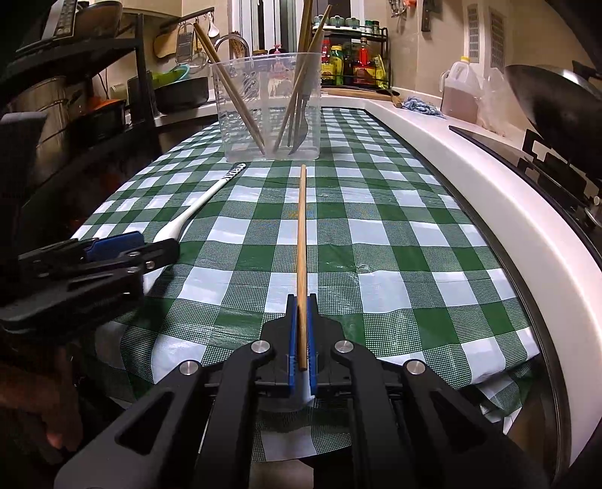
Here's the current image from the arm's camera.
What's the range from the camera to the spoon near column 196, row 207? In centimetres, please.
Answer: 21.3 cm.
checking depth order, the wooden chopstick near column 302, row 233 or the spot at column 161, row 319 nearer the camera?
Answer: The spot at column 161, row 319.
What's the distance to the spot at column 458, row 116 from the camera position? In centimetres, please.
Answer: 56.5 cm.
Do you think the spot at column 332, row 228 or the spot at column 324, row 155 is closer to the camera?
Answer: The spot at column 332, row 228.
